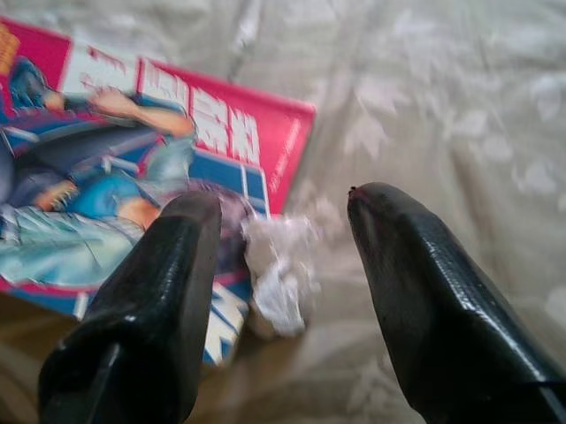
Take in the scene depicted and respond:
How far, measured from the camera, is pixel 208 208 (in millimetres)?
92

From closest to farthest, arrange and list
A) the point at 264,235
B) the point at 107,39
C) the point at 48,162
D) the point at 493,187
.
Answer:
the point at 264,235 < the point at 48,162 < the point at 493,187 < the point at 107,39

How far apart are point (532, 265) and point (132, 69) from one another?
253mm

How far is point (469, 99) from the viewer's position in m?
0.236

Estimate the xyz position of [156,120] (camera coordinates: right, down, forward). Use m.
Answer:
(-0.070, -0.049, 0.198)

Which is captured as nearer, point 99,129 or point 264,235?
point 264,235

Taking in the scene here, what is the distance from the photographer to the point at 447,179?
0.682 feet

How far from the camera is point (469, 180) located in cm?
20.9

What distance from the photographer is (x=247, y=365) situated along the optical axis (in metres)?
0.161

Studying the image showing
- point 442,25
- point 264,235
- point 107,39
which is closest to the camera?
point 264,235

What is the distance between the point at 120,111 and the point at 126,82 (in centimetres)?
2.2

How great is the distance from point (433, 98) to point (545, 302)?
5.39 inches

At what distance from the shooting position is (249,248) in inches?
6.21

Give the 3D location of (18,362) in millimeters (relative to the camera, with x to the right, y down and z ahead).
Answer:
(-115, 67, 156)

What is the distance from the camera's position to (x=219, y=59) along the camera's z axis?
23.4cm

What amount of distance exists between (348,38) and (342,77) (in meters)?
0.039

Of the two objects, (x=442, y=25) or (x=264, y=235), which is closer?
(x=264, y=235)

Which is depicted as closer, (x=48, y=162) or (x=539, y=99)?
(x=48, y=162)

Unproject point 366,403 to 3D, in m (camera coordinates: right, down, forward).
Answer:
(0.039, 0.090, 0.163)

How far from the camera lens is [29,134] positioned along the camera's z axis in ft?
0.615

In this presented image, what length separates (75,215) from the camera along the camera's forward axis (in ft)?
0.549

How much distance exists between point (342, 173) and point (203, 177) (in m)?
0.077

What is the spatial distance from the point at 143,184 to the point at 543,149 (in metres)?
0.239
